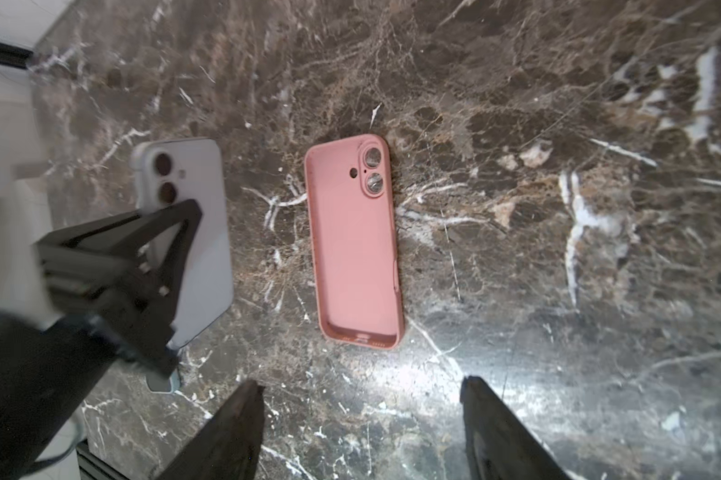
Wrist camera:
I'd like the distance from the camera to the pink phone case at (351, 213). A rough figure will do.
24 centimeters.

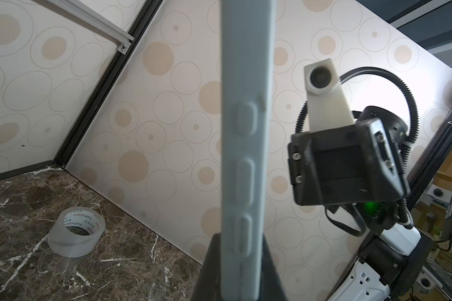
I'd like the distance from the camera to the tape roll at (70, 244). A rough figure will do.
45 centimeters.

